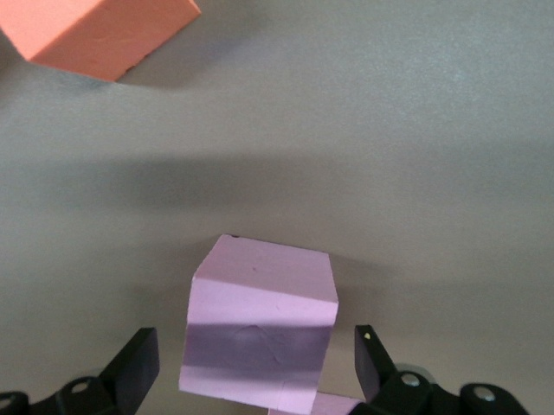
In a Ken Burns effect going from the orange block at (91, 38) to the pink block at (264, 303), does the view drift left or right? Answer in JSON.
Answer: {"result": "right"}
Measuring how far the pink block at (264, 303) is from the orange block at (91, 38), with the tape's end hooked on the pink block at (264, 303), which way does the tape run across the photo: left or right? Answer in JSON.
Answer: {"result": "left"}
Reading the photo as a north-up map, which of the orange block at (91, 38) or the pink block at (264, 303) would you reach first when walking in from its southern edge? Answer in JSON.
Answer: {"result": "the pink block"}
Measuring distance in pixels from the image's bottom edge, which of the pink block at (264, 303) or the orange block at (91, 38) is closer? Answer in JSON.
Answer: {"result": "the pink block"}
